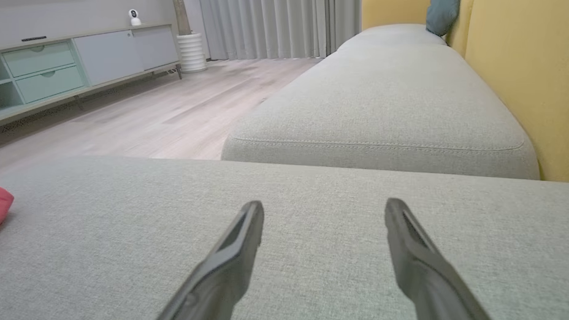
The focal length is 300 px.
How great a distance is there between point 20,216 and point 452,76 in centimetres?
82.5

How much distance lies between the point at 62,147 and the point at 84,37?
920mm

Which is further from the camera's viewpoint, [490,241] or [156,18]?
[156,18]

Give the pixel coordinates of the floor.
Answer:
(172, 118)

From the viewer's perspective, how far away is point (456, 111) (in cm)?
49.9

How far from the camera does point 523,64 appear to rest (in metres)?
0.568

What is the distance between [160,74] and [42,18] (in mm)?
1137

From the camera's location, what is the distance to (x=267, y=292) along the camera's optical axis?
0.586 ft

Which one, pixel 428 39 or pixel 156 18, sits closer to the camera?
pixel 428 39

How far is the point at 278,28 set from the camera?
11.932ft

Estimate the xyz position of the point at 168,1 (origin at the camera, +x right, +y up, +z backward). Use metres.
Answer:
(-1.178, 1.619, -3.355)

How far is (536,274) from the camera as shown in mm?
158

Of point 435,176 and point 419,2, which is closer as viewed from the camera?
point 435,176

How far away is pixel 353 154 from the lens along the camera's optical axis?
1.591 feet

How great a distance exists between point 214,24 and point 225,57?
1.261ft

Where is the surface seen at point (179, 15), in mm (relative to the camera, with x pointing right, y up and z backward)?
(-1040, 1455, -3286)

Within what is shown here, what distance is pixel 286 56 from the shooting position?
12.257 feet

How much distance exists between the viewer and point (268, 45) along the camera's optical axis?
3.762m
